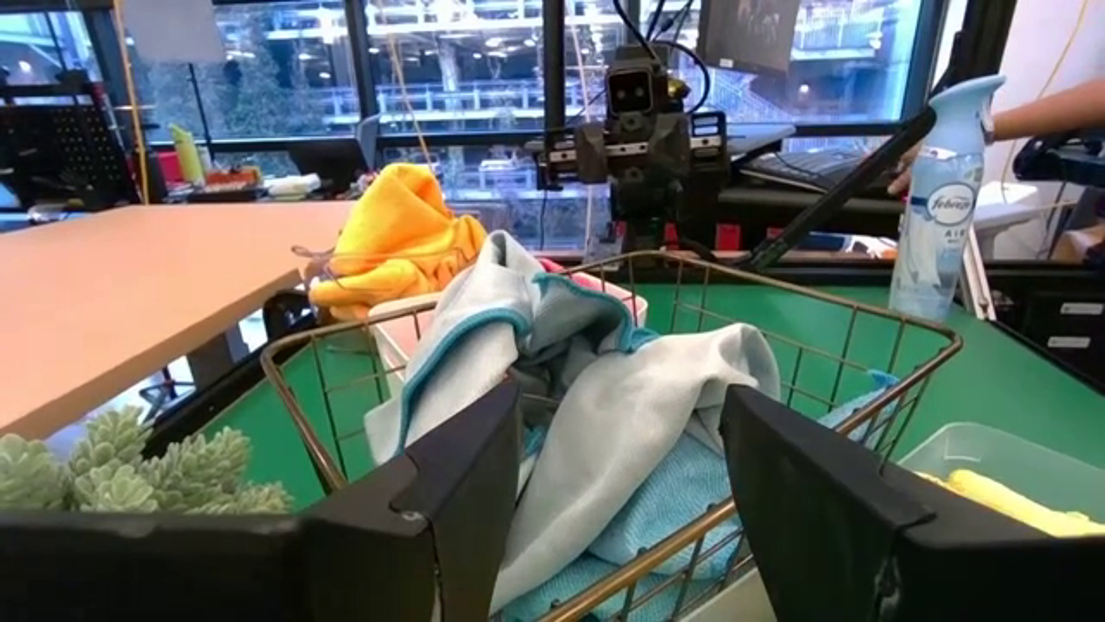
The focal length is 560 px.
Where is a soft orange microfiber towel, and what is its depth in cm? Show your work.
Location: (408, 244)
Opposite edges: (331, 312), (442, 201)
Span in pixels = sqrt((442 - 331)**2 + (312 - 201)**2) = 157 px
True span ~ 16.3 cm
Distance from the camera = focal length * true span / span in pixels = 560 * 16.3 / 157 = 58.1 cm
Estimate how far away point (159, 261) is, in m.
0.89
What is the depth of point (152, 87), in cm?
277.9
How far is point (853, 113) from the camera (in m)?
3.07
